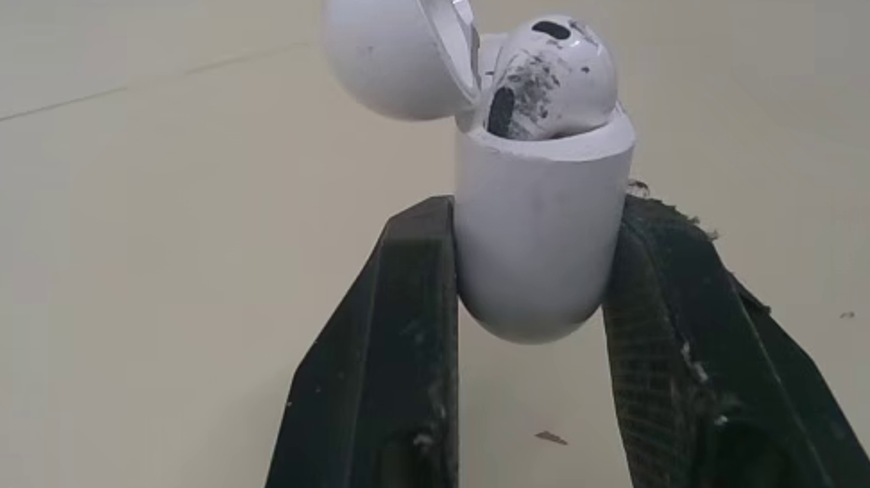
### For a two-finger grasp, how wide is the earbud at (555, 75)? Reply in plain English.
In reality, the earbud at (555, 75) is 1.3 centimetres wide.

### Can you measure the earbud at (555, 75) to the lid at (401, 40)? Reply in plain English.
The Euclidean distance from the earbud at (555, 75) to the lid at (401, 40) measures 1.6 centimetres.

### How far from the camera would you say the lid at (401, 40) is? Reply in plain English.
The scene depth at the lid at (401, 40) is 7.0 centimetres.

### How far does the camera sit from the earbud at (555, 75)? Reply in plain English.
The distance between the lens and the earbud at (555, 75) is 7.3 centimetres.

